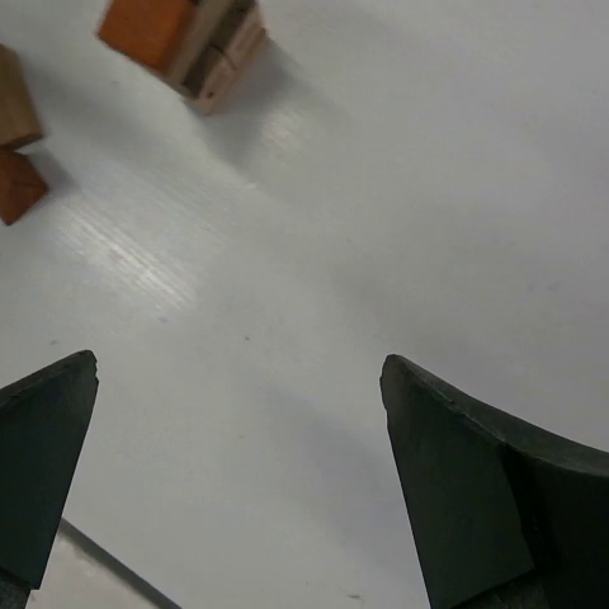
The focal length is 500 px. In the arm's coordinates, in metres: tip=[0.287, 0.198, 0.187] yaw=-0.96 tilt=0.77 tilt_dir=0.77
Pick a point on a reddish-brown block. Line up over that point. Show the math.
Reddish-brown block: pixel (145, 31)
Going straight down, the gripper lands at: (291, 299)
Gap right in the image ≈ -0.048 m
Gap up in the image ≈ 0.119 m
Image right, in the arm's axes = (cos(yaw), sin(yaw)) = (cos(-0.96), sin(-0.96)) = (0.574, -0.819)
Image up, in the arm's axes = (-sin(yaw), cos(yaw)) = (0.819, 0.574)
Move = gap right × image right + gap up × image up = -0.048 × (0.574, -0.819) + 0.119 × (0.819, 0.574) = (0.070, 0.108) m
New position = tip + move = (0.287, 0.198) + (0.070, 0.108) = (0.357, 0.306) m
Distance to move = √(0.070² + 0.108²) = 0.129 m
Lined up to begin with (within 0.02 m)? 0.129 ≥ 0.02, so no
